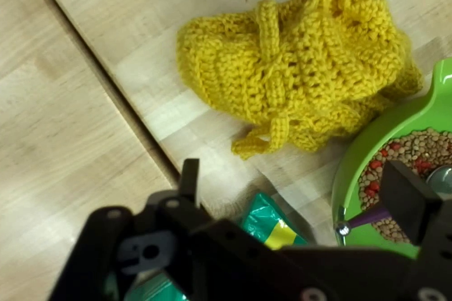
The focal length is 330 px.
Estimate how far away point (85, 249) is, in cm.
9.2
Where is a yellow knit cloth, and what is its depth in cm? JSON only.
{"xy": [300, 64], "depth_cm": 21.9}
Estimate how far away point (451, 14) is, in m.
0.288
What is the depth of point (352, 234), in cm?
28.9
